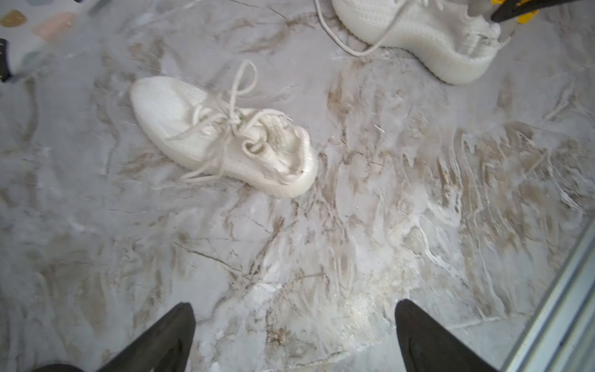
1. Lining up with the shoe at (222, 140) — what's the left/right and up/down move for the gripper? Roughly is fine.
Left by 8 centimeters, up by 3 centimeters
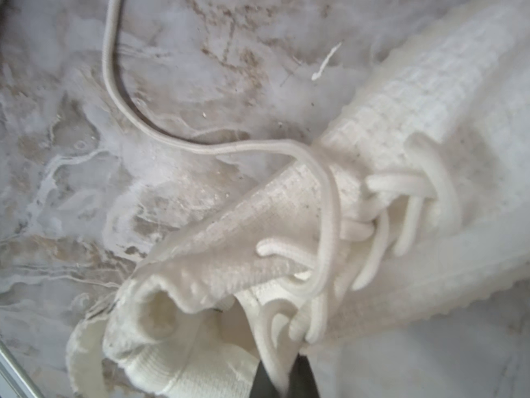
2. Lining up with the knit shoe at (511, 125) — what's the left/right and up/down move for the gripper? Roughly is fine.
Right by 7 centimeters, up by 7 centimeters
